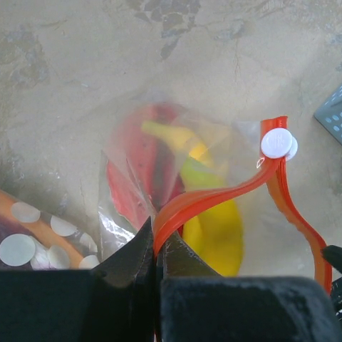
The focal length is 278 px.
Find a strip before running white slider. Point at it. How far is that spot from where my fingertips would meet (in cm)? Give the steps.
Where the fingertips would meet: at (160, 220), depth ≈ 14.8 cm
Strip before running white slider: at (276, 143), depth ≈ 13.3 cm
Forward = object depth − fingertip depth = 13.3 − 14.8 = -1.5 cm
Right of the fingertips ≈ 5.7 cm
Down from the fingertips ≈ -4.0 cm
Distance = √(forward² + right² + down²) = √((-1.5)² + 5.7² + (-4.0)²) = 7.1 cm
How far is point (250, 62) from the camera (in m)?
0.367
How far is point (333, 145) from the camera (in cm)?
36.8
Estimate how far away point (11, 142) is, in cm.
35.0
